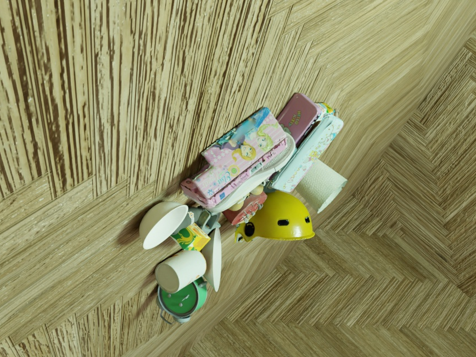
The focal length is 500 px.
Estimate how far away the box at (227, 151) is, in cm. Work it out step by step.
Opposite edges: (186, 195), (278, 121)
Actual size ≈ 22.5 cm
Apparent size = sqrt((278 - 186)^2 + (195 - 121)^2) = 118 px
Depth = focal length * actual size / apparent size = 500 * 22.5 / 118 = 95.3 cm
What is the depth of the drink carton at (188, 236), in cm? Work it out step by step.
Opposite edges: (182, 228), (201, 249)
Actual size ≈ 6.4 cm
Apparent size = sqrt((201 - 182)^2 + (249 - 228)^2) = 28 px
Depth = focal length * actual size / apparent size = 500 * 6.4 / 28 = 114.3 cm
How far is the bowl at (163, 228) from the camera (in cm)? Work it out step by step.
Opposite edges: (143, 247), (187, 205)
Actual size ≈ 11.3 cm
Apparent size = sqrt((187 - 143)^2 + (247 - 205)^2) = 61 px
Depth = focal length * actual size / apparent size = 500 * 11.3 / 61 = 92.6 cm
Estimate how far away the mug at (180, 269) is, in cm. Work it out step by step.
Opposite edges: (157, 284), (203, 255)
Actual size ≈ 13.3 cm
Apparent size = sqrt((203 - 157)^2 + (284 - 255)^2) = 54 px
Depth = focal length * actual size / apparent size = 500 * 13.3 / 54 = 123.1 cm
